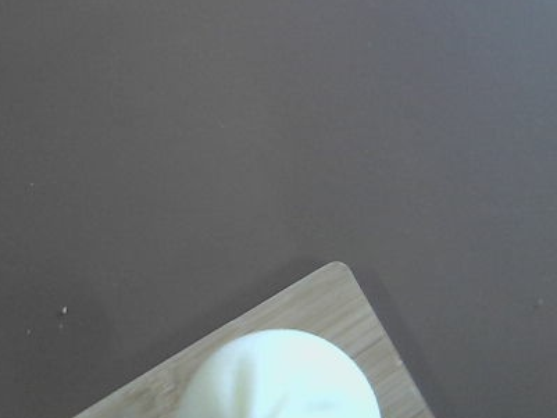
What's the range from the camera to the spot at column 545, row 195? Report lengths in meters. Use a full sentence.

The distance between the lens and the spot at column 545, row 195 is 0.304 metres.

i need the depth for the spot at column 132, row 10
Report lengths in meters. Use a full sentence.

The spot at column 132, row 10 appears at a camera distance of 0.274 metres.

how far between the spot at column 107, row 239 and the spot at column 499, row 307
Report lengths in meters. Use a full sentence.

The real-world distance between the spot at column 107, row 239 and the spot at column 499, row 307 is approximately 0.170 metres.

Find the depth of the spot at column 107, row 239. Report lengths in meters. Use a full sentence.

The distance from the camera to the spot at column 107, row 239 comes out to 0.259 metres.

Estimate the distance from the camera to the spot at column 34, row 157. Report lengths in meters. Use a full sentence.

The spot at column 34, row 157 appears at a camera distance of 0.257 metres.

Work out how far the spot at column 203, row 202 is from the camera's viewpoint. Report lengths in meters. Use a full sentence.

The z-distance from the camera to the spot at column 203, row 202 is 0.270 metres.

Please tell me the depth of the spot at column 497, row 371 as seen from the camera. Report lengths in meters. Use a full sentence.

Seen from the camera, the spot at column 497, row 371 lies at a depth of 0.288 metres.

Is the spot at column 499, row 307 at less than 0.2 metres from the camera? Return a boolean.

False

